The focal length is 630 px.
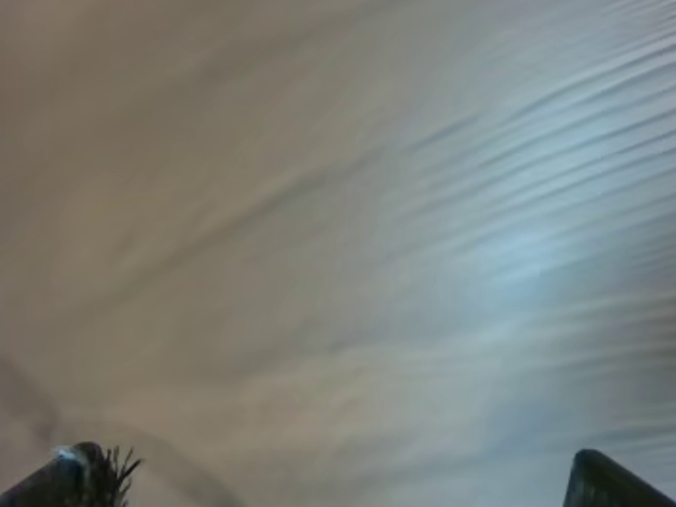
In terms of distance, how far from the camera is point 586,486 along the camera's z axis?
0.288 feet

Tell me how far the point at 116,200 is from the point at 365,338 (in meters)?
0.222

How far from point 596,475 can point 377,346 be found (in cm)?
31.1

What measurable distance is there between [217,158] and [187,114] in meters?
0.041

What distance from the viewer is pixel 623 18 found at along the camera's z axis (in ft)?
1.075

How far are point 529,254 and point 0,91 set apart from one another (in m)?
0.445

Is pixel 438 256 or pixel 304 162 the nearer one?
pixel 438 256

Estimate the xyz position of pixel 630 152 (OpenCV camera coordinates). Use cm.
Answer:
(15.7, -5.4, 32.9)

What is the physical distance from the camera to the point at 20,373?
52.6 centimetres

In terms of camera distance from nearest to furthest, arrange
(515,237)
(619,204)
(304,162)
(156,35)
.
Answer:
(619,204) < (515,237) < (304,162) < (156,35)

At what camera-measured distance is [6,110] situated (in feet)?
1.699

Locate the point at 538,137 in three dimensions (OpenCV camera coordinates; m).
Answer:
(0.113, -0.066, 0.348)

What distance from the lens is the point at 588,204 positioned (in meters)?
0.339

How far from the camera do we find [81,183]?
0.488 m

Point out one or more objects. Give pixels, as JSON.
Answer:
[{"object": "blurred cable", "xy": [193, 484]}]

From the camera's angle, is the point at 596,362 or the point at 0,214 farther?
the point at 0,214

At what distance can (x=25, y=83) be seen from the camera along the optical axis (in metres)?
0.508

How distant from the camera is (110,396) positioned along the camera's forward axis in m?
0.486
